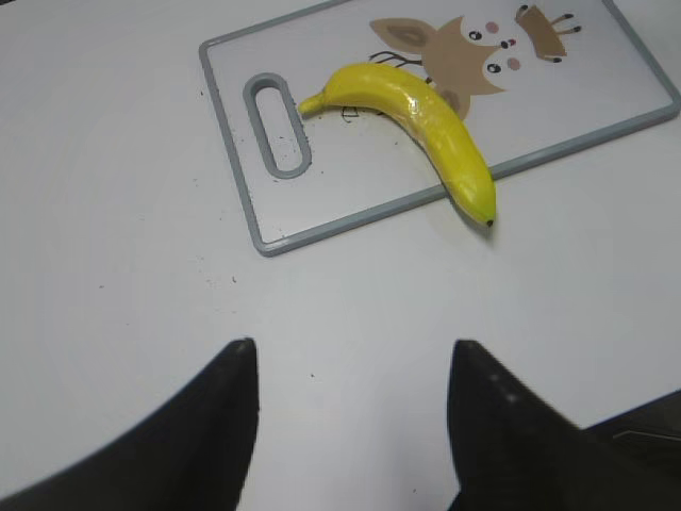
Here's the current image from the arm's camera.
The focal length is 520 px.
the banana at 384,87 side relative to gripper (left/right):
Right
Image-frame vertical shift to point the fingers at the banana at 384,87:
Up
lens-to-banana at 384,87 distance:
42.8 centimeters
